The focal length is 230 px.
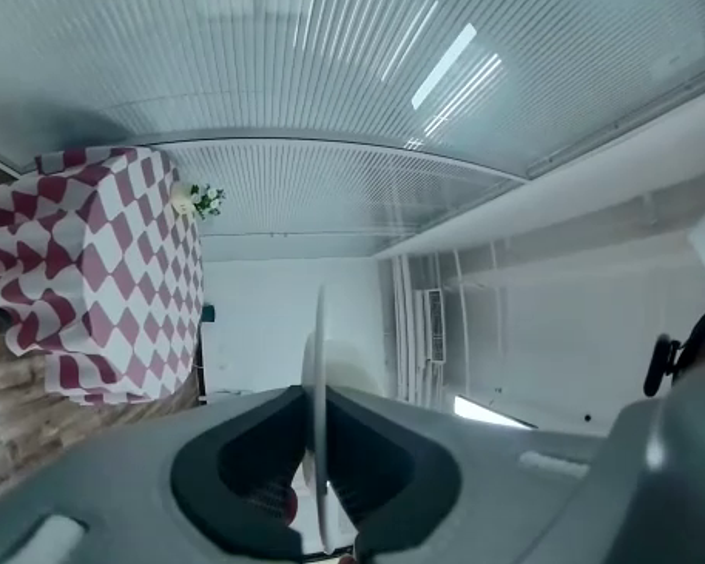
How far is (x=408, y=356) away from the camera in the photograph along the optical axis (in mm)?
3084

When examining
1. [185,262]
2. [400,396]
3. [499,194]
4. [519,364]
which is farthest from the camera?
[400,396]

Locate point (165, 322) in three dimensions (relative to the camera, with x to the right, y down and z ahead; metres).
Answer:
(-0.584, 0.136, 0.589)

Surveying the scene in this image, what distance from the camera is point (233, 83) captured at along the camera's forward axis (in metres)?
0.438

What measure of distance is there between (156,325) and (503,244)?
3.020 meters

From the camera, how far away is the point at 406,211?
1.586 metres

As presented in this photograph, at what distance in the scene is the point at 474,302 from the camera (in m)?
2.790

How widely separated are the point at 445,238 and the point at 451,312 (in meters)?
1.192

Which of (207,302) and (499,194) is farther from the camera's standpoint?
(207,302)

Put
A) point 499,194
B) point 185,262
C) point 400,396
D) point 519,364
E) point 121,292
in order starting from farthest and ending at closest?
point 400,396 > point 519,364 > point 499,194 > point 185,262 > point 121,292

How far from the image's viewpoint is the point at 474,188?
1.265 m

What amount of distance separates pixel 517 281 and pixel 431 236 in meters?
1.087

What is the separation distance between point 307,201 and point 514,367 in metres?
2.656

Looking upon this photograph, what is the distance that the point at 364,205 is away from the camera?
139.7 centimetres

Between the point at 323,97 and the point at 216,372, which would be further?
the point at 216,372

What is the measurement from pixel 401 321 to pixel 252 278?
207.2 cm

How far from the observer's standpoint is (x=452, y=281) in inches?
118.48

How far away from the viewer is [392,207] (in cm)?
147.8

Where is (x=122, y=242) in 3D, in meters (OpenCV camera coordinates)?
(-0.525, -0.091, 0.378)

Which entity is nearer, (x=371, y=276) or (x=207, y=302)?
(x=207, y=302)

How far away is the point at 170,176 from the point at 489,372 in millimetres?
3309

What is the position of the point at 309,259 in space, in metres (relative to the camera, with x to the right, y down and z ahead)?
(-0.560, -0.293, 2.984)

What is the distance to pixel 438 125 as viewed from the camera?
0.718m
